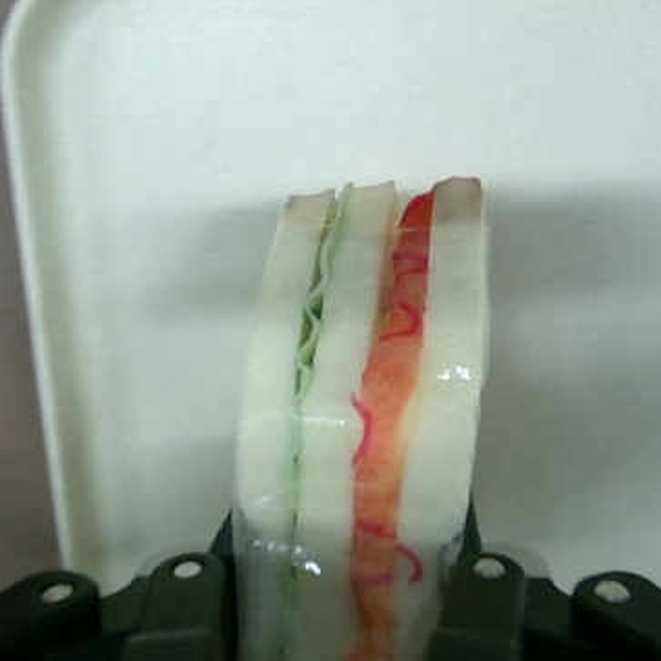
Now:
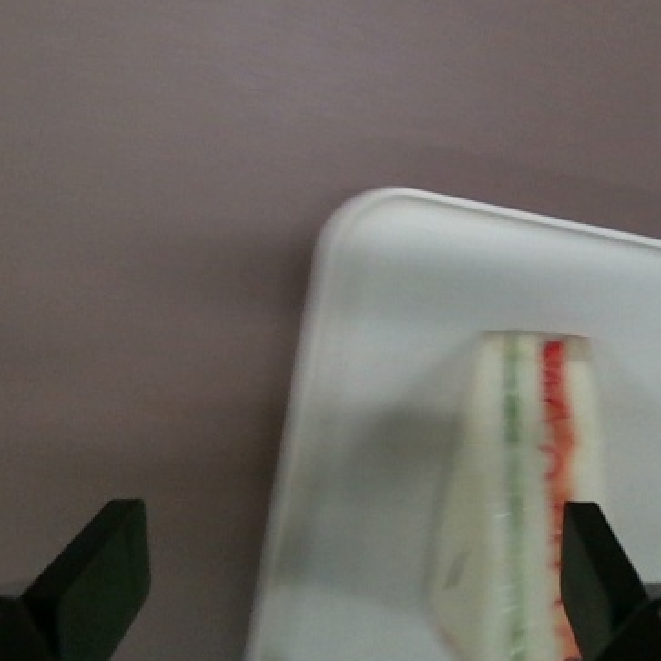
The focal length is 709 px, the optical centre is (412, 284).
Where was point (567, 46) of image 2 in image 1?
out of view
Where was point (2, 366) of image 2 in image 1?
out of view
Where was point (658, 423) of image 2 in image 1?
[645, 272]
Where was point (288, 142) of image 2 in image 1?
out of view
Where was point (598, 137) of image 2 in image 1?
out of view
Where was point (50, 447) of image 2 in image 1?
out of view
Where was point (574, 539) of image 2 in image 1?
on the gripper
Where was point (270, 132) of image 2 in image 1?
out of view
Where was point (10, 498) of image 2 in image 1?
out of view
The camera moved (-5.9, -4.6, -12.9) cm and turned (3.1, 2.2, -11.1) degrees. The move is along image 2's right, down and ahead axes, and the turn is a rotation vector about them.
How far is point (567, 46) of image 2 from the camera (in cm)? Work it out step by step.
In image 1: out of view, so can't triangulate
Depth ≈ 30.3 cm
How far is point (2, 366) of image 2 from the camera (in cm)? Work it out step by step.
In image 1: out of view, so can't triangulate
Depth ≈ 31.4 cm
